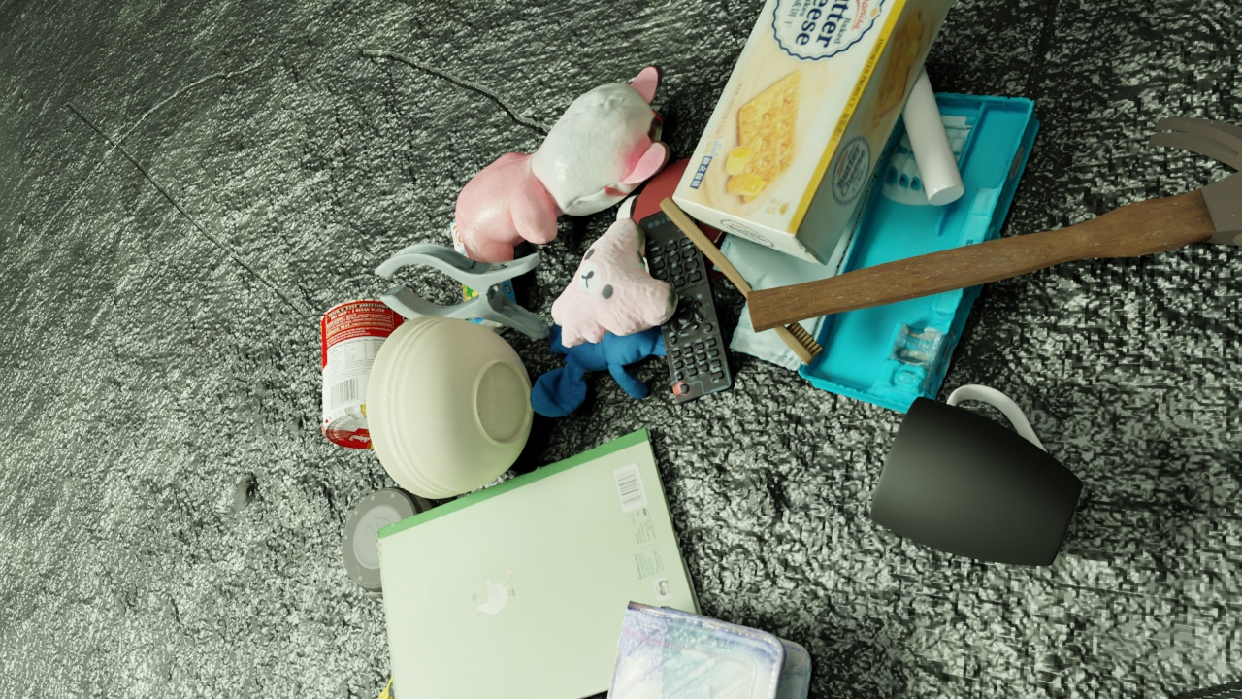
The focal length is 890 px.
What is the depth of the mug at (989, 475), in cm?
53.6
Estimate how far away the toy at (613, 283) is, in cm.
66.1
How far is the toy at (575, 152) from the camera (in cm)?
76.9
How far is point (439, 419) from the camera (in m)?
0.68
